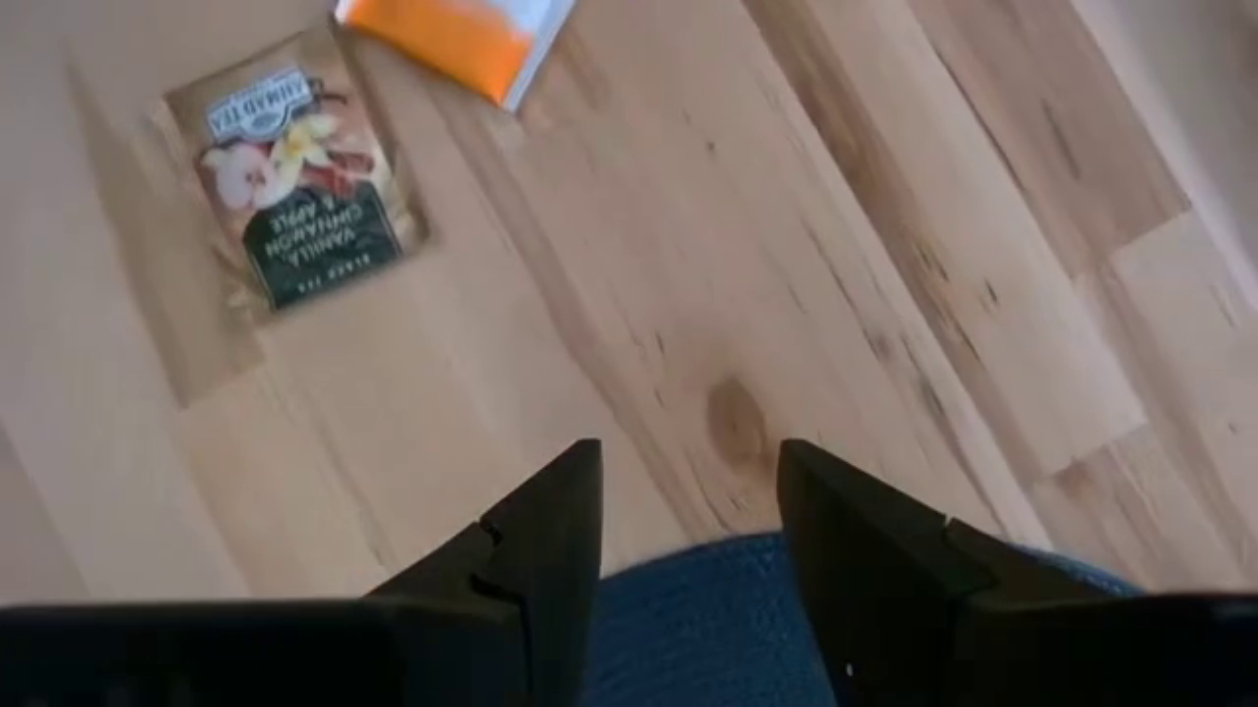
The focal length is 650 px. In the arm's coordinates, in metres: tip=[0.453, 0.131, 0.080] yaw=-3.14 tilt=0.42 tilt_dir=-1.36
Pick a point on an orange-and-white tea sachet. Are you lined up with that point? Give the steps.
Orange-and-white tea sachet: pixel (482, 40)
Going straight down, the gripper lands at: (697, 433)
Error right in the image ~ -0.064 m
Error up in the image ~ 0.118 m
Image right, in the arm's axes = (cos(yaw), sin(yaw)) = (cos(-3.14), sin(-3.14)) = (-1.000, -0.002)
Image up, in the arm's axes = (-sin(yaw), cos(yaw)) = (0.002, -1.000)
Move = error right * image right + error up * image up = -0.064 * (-1.000, -0.002) + 0.118 * (0.002, -1.000) = (0.064, -0.118) m
Target = tip + move = (0.453, 0.131) + (0.064, -0.118) = (0.517, 0.013) m
Length of the move = sqrt(0.064**2 + (-0.118)**2) = 0.134 m
Lined up (within 0.02 m)? 0.134 >= 0.02, so no
